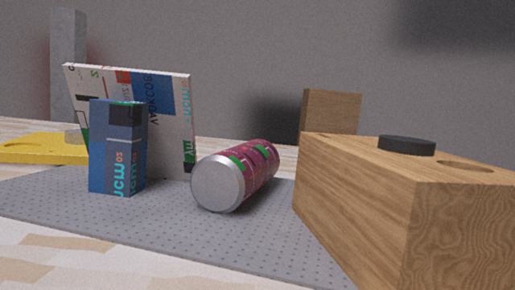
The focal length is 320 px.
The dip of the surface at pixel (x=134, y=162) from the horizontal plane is 90 deg.
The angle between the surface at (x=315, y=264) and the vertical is 90 deg.
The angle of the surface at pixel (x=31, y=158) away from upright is 1 deg.
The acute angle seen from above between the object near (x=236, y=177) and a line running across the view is 72 deg.
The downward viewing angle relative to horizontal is 9 deg.
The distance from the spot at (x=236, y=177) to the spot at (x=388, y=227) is 135 mm.
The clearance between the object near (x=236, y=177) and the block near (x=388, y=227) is 33 mm.
